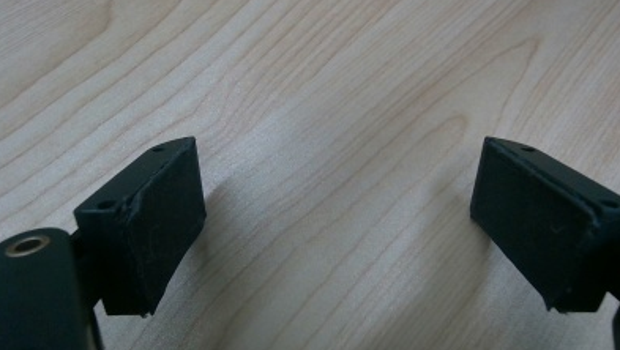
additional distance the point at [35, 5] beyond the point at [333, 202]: 1.2 inches
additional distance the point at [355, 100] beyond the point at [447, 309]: 1.0 inches
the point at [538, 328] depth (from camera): 3.7 inches
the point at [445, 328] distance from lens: 3.7 inches
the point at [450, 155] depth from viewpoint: 4.5 inches
